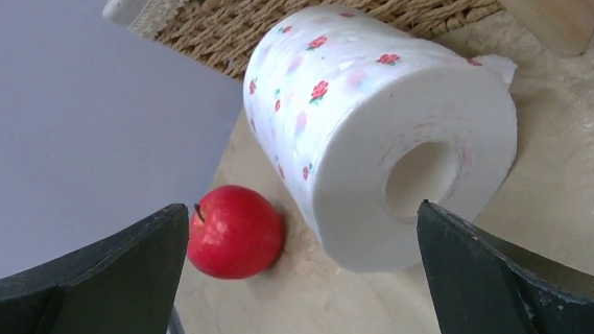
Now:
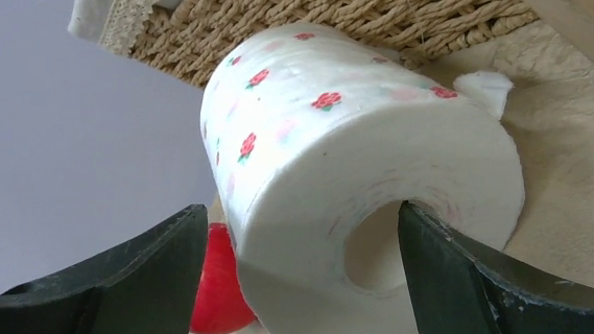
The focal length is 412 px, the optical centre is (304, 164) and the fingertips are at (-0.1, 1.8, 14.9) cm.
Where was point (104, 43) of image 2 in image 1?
[135, 26]
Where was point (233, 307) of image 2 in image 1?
[253, 252]
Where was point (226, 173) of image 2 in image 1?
[293, 114]
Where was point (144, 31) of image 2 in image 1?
[175, 17]
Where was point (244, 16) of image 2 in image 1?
[267, 4]
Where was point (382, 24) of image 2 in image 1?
[381, 12]
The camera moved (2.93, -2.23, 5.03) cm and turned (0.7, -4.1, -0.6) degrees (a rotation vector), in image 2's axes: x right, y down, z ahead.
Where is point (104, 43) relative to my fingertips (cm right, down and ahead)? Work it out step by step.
In image 1: (135, 26)
Lens distortion: small
Without the rotation = (135, 26) rotated by (-0.7, 4.1, 0.6) degrees = (170, 34)
Shift in x = 170 - 104 = 66 px
Pixels from centre = 170 - 304 = -134 px
Depth = (focal length × move right - pixels from centre × move ahead) / shift = (412 × 2.93 - (-134) × 5.03) / 66 = (1207.16 - (-674.02)) / 66 = 1881.18 / 66 = 28.5 cm
Right of the camera ≈ -14.0 cm
Down from the camera ≈ -8.4 cm
Offset = (right, down, depth) - fingertips = (-14.0, -8.4, 28.5) - (-0.1, 1.8, 14.9) = (-13.9, -10.2, 13.6) cm
Between the fingers? no
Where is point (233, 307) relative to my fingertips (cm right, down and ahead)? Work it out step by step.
In image 1: (253, 252)
Lens distortion: small
Without the rotation = (253, 252) rotated by (-0.7, 4.1, 0.6) degrees = (282, 256)
Shift in y = 256 - 307 = -51 px
Pixels from centre = 256 - 164 = 92 px
Depth = (focal length × move down - pixels from centre × move ahead) / shift = (412 × (-2.23) - 92 × 5.03) / (-51) = (-918.76 - 462.76) / (-51) = -1381.52 / (-51) = 27.1 cm
Right of the camera = (x - centre x) × depth / focal length = (233 - 304) × 27.1 / 412 = -4.7 cm
Down from the camera = (y - centre y) × depth / focal length = (307 - 164) × 27.1 / 412 = 9.4 cm
Offset = (right, down, depth) - fingertips = (-4.7, 9.4, 27.1) - (-0.1, 1.8, 14.9) = (-4.6, 7.6, 12.2) cm
Between the fingers? no
